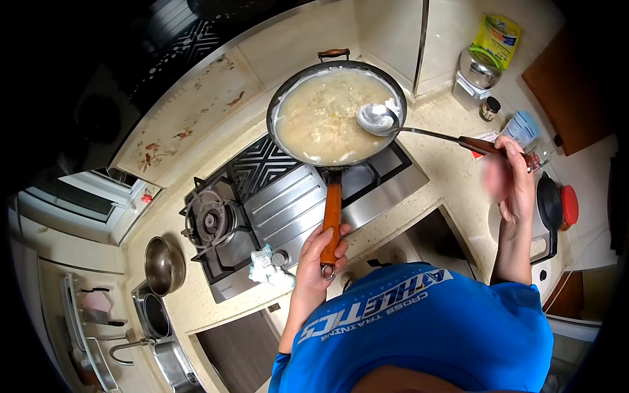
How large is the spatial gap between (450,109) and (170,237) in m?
1.182

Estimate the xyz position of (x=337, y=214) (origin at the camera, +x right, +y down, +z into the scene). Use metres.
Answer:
(0.034, 0.019, 0.340)

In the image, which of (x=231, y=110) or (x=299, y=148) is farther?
(x=231, y=110)

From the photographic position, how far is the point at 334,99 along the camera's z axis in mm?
456

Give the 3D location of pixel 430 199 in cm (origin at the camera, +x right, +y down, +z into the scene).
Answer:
(31.1, -1.0, 49.4)

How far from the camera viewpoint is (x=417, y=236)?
115.9 cm

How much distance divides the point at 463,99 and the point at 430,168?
32.6 centimetres

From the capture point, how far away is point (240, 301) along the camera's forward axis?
545 mm

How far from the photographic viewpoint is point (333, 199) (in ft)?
1.158

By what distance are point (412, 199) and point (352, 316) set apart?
37.4 cm

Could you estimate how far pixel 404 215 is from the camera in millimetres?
501

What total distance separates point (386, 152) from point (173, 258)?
2.626 ft

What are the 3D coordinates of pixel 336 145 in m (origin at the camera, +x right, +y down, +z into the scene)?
(0.043, -0.126, 0.426)

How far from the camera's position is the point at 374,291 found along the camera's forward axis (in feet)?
0.874

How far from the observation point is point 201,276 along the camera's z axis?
595 mm

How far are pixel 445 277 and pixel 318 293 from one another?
199mm

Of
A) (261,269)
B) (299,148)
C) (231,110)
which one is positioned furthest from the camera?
(231,110)

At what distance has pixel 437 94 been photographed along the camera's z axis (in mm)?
540

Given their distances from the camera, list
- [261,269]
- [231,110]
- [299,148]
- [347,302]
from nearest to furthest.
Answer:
[347,302]
[299,148]
[261,269]
[231,110]

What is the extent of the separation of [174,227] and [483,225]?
1.095 meters

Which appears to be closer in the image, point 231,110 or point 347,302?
point 347,302

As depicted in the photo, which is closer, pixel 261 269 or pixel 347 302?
pixel 347 302

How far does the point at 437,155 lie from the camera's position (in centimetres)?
51.4
